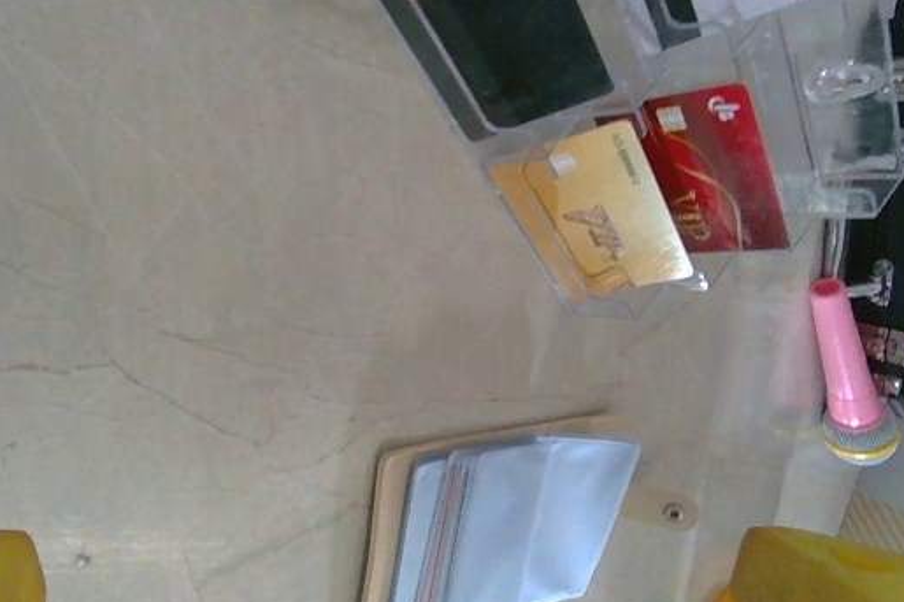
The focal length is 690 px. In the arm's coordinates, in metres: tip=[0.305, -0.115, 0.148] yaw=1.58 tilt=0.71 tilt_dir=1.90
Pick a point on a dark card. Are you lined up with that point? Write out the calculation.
Dark card: at (504, 6)
Spot straight below the gripper: (86, 347)
Offset right in the image ≈ 0.121 m
Offset up in the image ≈ 0.095 m
Image right, in the arm's axes = (cos(yaw), sin(yaw)) = (cos(1.58), sin(1.58)) = (-0.009, 1.000)
Image up, in the arm's axes = (-sin(yaw), cos(yaw)) = (-1.000, -0.009)
Move = offset right × image right + offset up × image up = 0.121 × (-0.009, 1.000) + 0.095 × (-1.000, -0.009) = (-0.096, 0.120) m
Target = tip + move = (0.305, -0.115) + (-0.096, 0.120) = (0.209, 0.005) m
Distance to move = √((-0.096)² + 0.120²) = 0.154 m
Lined up (within 0.02 m)? 0.154 ≥ 0.02, so no
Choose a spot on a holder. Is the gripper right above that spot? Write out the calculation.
Holder: at (504, 550)
Spot straight below the gripper: (86, 347)
Offset right in the image ≈ 0.167 m
Offset up in the image ≈ -0.128 m
Image right, in the arm's axes = (cos(yaw), sin(yaw)) = (cos(1.58), sin(1.58)) = (-0.009, 1.000)
Image up, in the arm's axes = (-sin(yaw), cos(yaw)) = (-1.000, -0.009)
Move = offset right × image right + offset up × image up = 0.167 × (-0.009, 1.000) + (-0.128) × (-1.000, -0.009) = (0.126, 0.168) m
Target = tip + move = (0.305, -0.115) + (0.126, 0.168) = (0.431, 0.053) m
Distance to move = √(0.126² + 0.168²) = 0.210 m
Lined up (within 0.02 m)? 0.210 ≥ 0.02, so no
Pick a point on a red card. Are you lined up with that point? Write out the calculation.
Red card: at (718, 188)
Spot straight below the gripper: (86, 347)
Offset right in the image ≈ 0.218 m
Offset up in the image ≈ 0.036 m
Image right, in the arm's axes = (cos(yaw), sin(yaw)) = (cos(1.58), sin(1.58)) = (-0.009, 1.000)
Image up, in the arm's axes = (-sin(yaw), cos(yaw)) = (-1.000, -0.009)
Move = offset right × image right + offset up × image up = 0.218 × (-0.009, 1.000) + 0.036 × (-1.000, -0.009) = (-0.038, 0.218) m
Target = tip + move = (0.305, -0.115) + (-0.038, 0.218) = (0.267, 0.103) m
Distance to move = √((-0.038)² + 0.218²) = 0.221 m
Lined up (within 0.02 m)? 0.221 ≥ 0.02, so no
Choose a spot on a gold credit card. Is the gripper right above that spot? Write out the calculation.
Gold credit card: at (615, 207)
Spot straight below the gripper: (86, 347)
Offset right in the image ≈ 0.186 m
Offset up in the image ≈ 0.028 m
Image right, in the arm's axes = (cos(yaw), sin(yaw)) = (cos(1.58), sin(1.58)) = (-0.009, 1.000)
Image up, in the arm's axes = (-sin(yaw), cos(yaw)) = (-1.000, -0.009)
Move = offset right × image right + offset up × image up = 0.186 × (-0.009, 1.000) + 0.028 × (-1.000, -0.009) = (-0.030, 0.186) m
Target = tip + move = (0.305, -0.115) + (-0.030, 0.186) = (0.275, 0.071) m
Distance to move = √((-0.030)² + 0.186²) = 0.188 m
Lined up (within 0.02 m)? 0.188 ≥ 0.02, so no
